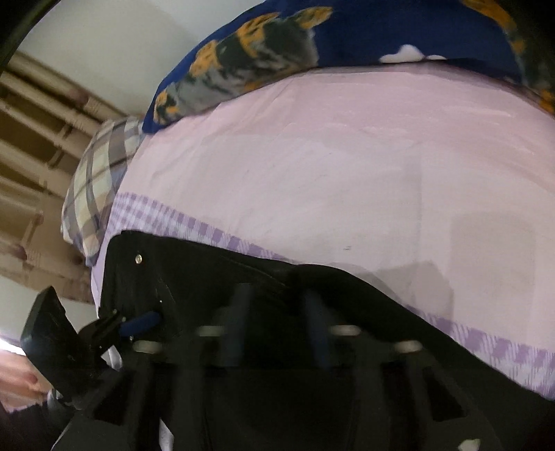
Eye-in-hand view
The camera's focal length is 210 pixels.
**Question:** Any idea how far the point at (x=270, y=313) is from the point at (x=441, y=143) in centimetres? A rough figure will do. Answer in a sentence.
**Answer:** distance from the point at (x=270, y=313) to the point at (x=441, y=143) is roughly 18 cm

**Question:** I want to know how far the point at (x=270, y=313) is from the camera. I need it in centimetres. A rough figure will do. Answer in a sentence.
**Answer:** The photo places the point at (x=270, y=313) at a depth of 13 cm.

**Question:** Check the photo: how much farther is the point at (x=221, y=233) than the point at (x=441, y=143) in centimetres? A rough figure will do. Answer in a sentence.
**Answer:** The depth of the point at (x=221, y=233) exceeds that of the point at (x=441, y=143) by 8 cm.

**Question:** How far off is the point at (x=221, y=73) from whoever took this picture in centimetres? A rough figure will do. Answer in a sentence.
**Answer:** The point at (x=221, y=73) is at a depth of 23 cm.

**Question:** I want the one farther from the camera, the point at (x=365, y=137) or the point at (x=170, y=232). Answer in a sentence.
**Answer:** Comparing the point at (x=365, y=137) with the point at (x=170, y=232), the object at greater depth is the point at (x=170, y=232).

**Question:** Can you tell how far the point at (x=195, y=108) is from the camera in centimetres? A rough figure will do. Answer in a sentence.
**Answer:** The distance between the camera and the point at (x=195, y=108) comes out to 32 cm.

